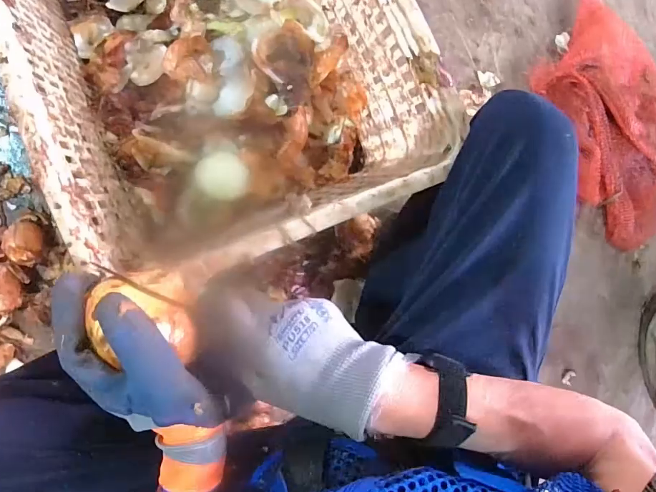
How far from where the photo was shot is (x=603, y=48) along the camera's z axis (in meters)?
0.691

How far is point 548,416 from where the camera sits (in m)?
0.251

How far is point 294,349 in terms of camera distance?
26.7cm

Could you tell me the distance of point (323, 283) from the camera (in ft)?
2.042

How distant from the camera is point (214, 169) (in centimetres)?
48.9

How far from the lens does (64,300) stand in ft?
0.840

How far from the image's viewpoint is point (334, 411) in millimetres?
267

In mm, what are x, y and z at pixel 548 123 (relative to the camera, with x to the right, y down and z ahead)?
(174, -97, 301)

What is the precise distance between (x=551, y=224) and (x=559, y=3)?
2.252ft

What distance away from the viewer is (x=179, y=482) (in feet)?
0.872

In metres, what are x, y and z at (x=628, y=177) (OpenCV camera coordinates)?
(0.589, -0.149, 0.694)

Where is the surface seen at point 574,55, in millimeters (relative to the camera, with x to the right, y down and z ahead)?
(469, -354, 661)

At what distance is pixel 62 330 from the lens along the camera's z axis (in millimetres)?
250

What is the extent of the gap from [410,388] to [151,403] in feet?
0.545

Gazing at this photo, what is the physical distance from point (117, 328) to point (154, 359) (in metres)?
0.030
